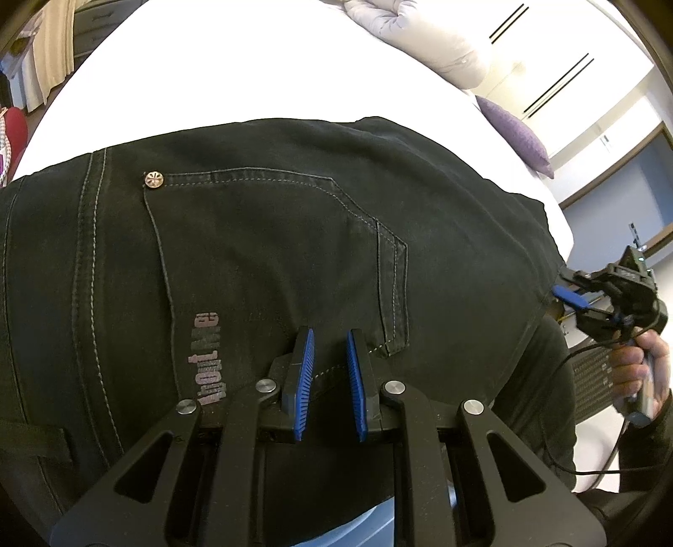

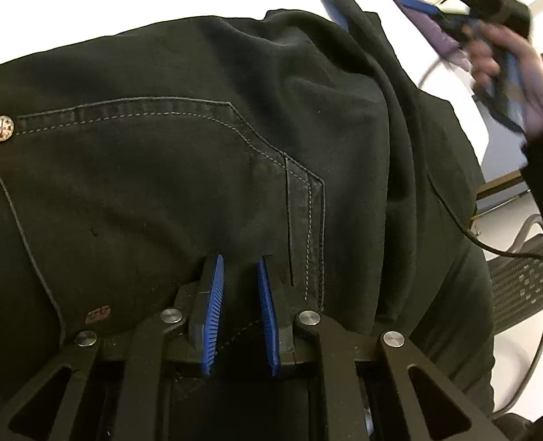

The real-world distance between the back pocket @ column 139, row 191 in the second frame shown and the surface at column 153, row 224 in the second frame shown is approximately 13mm.
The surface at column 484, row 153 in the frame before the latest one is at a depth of 502mm.
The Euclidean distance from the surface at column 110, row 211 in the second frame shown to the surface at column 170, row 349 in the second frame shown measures 52mm.
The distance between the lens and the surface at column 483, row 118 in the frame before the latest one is 739mm.
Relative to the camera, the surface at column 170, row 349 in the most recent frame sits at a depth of 65mm.
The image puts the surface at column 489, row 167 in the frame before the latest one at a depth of 465mm.
